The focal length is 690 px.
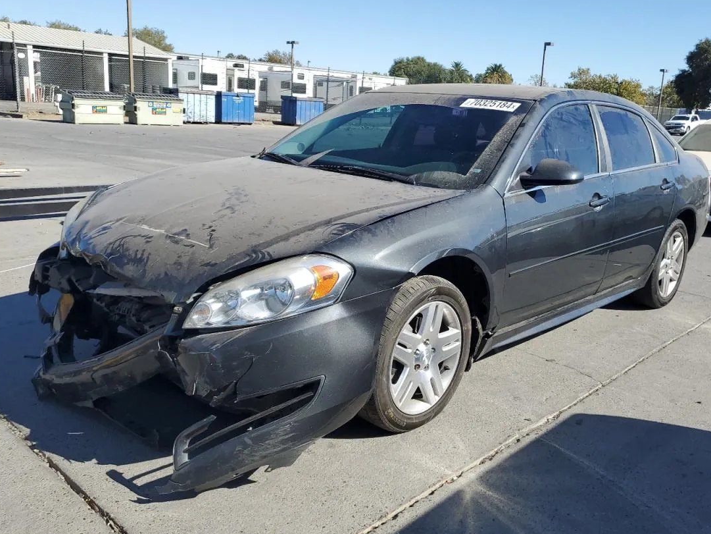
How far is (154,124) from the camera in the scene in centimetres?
2777

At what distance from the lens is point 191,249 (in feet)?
9.35

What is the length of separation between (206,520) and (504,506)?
117 cm

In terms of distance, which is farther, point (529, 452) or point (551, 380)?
point (551, 380)

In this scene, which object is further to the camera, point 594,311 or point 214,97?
point 214,97

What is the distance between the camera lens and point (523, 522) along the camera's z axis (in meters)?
2.67

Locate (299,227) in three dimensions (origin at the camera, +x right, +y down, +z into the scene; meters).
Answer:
(-0.24, -0.17, 2.93)

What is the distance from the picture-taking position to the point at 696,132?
1069cm

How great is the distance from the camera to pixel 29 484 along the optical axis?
109 inches

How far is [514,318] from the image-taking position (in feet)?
12.4

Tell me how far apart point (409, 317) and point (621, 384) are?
1757 mm

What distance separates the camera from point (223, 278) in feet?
8.76

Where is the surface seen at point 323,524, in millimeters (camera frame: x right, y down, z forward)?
(-121, 970, 2594)

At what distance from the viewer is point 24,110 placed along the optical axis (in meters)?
29.7

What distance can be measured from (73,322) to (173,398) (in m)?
0.60

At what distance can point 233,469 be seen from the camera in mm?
2544

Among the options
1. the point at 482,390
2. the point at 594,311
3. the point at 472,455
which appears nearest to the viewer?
the point at 472,455

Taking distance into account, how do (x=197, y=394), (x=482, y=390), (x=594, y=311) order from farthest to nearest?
1. (x=594, y=311)
2. (x=482, y=390)
3. (x=197, y=394)

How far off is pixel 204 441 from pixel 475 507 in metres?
1.10

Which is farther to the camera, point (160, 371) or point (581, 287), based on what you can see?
point (581, 287)

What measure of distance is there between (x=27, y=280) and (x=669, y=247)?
500 centimetres

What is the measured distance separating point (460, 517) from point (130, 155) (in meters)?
14.1

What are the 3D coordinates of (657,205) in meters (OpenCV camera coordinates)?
(2.18, -0.45, 4.88)
